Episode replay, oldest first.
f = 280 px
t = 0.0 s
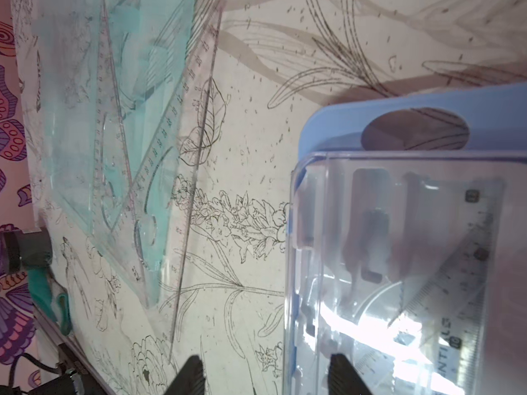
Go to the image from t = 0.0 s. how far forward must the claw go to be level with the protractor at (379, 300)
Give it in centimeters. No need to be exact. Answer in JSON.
{"value_cm": 3}

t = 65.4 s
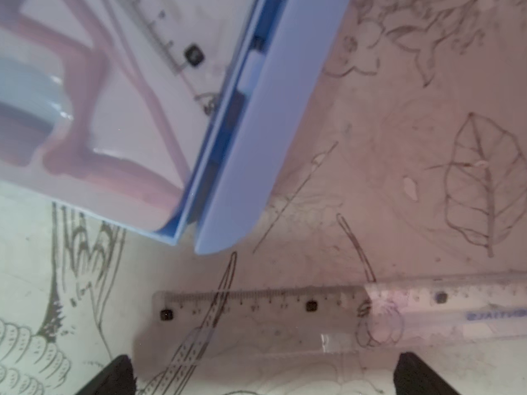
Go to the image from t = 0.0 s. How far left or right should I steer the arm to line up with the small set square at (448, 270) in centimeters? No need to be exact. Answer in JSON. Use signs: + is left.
{"left_cm": -7}

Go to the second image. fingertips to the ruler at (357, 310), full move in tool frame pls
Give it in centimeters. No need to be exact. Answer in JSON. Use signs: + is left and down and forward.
{"left_cm": -3, "down_cm": -1, "forward_cm": 2}

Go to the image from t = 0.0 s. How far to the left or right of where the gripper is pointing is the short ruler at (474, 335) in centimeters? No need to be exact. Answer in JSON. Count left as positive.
{"left_cm": -8}

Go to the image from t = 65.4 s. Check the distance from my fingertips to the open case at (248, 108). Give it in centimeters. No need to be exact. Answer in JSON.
{"value_cm": 8}

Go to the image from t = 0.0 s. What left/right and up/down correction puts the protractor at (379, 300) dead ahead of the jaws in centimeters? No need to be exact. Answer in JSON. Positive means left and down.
{"left_cm": -5, "down_cm": 0}

